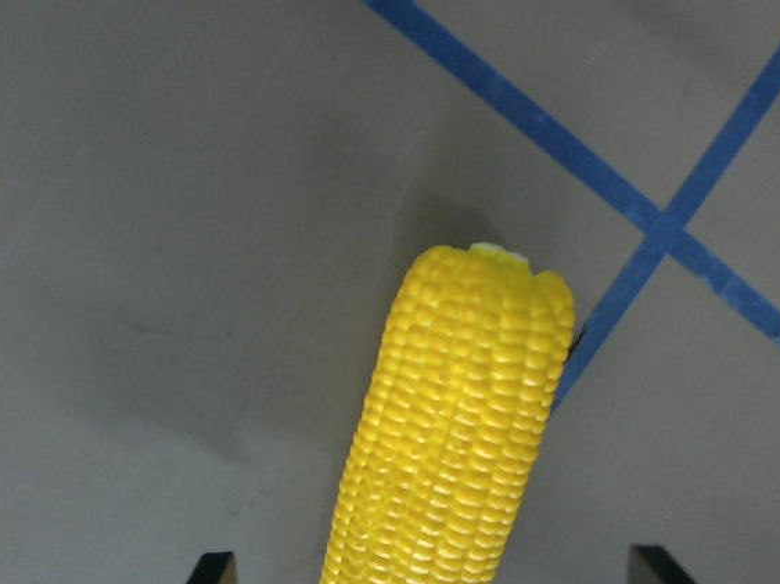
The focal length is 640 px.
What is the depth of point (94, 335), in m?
0.190
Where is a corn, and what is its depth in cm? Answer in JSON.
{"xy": [475, 339], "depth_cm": 16.1}
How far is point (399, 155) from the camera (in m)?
0.197
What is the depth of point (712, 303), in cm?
21.9
